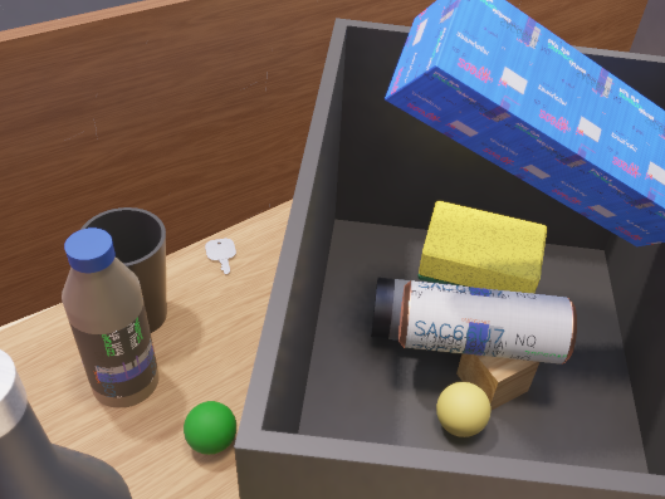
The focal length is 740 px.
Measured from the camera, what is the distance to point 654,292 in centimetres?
60.1

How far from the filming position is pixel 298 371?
0.518 metres

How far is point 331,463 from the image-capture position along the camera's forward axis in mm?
335

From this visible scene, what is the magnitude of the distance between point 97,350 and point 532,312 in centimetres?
32.4

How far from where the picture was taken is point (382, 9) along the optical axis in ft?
3.312

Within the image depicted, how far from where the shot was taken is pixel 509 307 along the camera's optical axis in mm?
559

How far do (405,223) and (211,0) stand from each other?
0.352 m

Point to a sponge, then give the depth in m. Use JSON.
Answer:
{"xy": [482, 250], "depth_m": 0.610}

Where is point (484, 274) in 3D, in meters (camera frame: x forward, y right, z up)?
(0.605, 0.126, -0.021)

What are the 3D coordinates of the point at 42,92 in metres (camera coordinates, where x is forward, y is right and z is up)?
(0.822, -0.313, 0.170)

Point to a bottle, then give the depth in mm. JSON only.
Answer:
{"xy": [108, 321], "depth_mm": 525}

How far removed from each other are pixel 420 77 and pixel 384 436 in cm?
29.3

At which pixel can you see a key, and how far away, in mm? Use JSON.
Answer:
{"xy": [221, 253], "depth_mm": 720}

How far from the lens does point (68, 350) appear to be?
63.8cm

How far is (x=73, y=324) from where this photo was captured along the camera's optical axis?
21.05 inches

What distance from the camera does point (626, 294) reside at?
0.666m

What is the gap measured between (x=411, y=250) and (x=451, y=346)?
0.185 meters

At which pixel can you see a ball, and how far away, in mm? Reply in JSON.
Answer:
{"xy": [210, 427], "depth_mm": 548}
